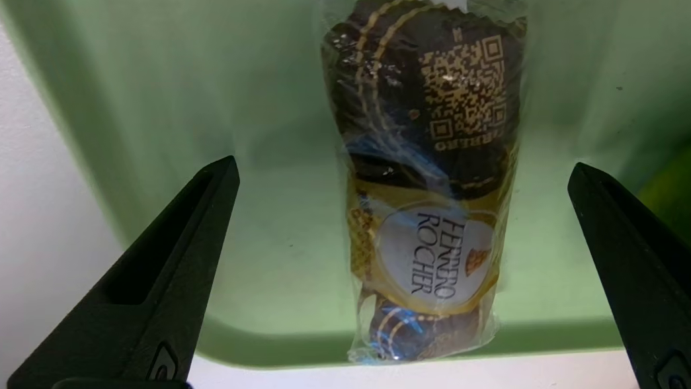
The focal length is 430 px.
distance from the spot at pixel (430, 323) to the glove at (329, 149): not in frame
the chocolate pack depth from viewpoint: 0.09 meters
